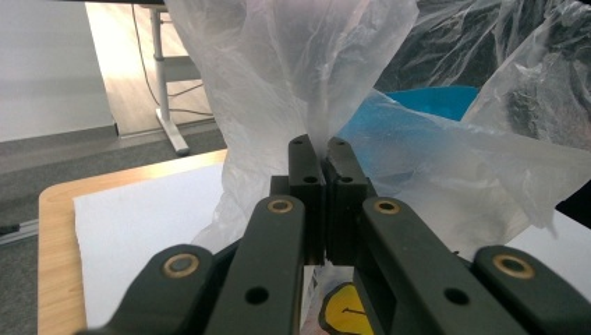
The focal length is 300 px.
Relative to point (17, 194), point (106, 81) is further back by 36.6 inches.
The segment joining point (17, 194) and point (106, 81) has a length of 47.2 inches.
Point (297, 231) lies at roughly 2.7 inches from the camera.
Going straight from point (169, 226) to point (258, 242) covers 14.8 inches.
